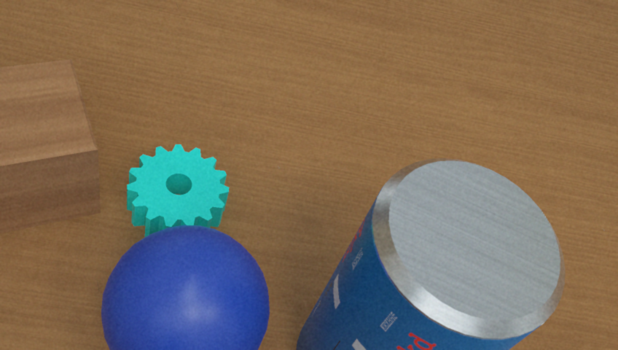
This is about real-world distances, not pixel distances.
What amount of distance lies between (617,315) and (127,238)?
10.32 inches

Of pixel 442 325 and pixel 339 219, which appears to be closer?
pixel 442 325

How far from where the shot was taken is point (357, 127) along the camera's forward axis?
0.390 metres

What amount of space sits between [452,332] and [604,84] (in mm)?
345

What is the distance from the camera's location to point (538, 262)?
0.679ft

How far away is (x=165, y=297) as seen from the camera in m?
0.233

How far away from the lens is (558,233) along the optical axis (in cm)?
37.8

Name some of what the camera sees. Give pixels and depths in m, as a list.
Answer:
- gear (178,180): 0.324 m

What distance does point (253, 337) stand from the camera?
249mm

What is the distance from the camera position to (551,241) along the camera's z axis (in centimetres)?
21.3

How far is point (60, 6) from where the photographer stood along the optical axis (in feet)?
1.282

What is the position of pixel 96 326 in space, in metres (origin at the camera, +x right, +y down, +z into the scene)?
(-0.093, 0.066, 0.286)

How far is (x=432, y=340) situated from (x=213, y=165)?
0.164 m

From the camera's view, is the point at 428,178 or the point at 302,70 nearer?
the point at 428,178

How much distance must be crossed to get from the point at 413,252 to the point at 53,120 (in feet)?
0.552

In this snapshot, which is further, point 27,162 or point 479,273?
point 27,162

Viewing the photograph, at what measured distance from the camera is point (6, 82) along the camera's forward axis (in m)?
0.284

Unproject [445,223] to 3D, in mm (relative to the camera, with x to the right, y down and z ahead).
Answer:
(43, 15, 207)
